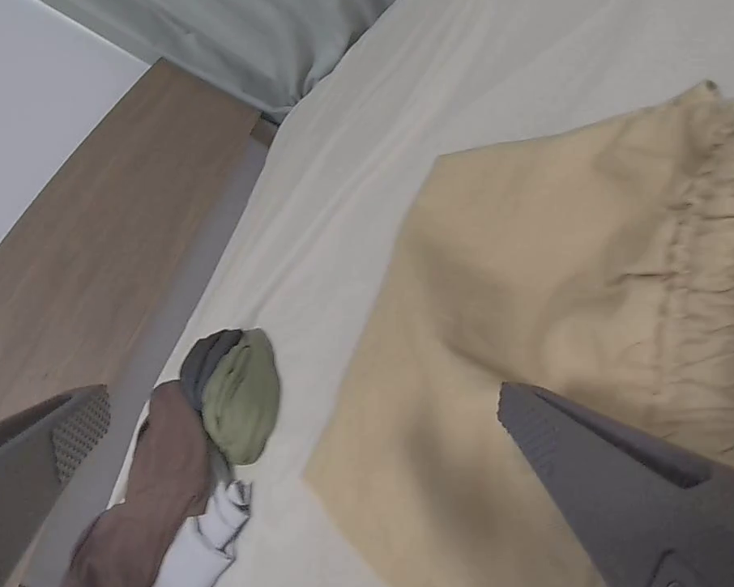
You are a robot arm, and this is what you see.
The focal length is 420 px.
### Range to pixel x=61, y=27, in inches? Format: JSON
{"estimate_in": 37.6}

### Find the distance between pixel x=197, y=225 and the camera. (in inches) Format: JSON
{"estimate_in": 41.0}

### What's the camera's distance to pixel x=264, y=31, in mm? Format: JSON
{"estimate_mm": 1004}

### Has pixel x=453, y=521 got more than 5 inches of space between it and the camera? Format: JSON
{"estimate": true}

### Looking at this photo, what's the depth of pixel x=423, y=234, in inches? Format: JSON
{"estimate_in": 10.4}

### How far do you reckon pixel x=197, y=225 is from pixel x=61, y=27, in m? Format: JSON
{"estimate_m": 0.866}

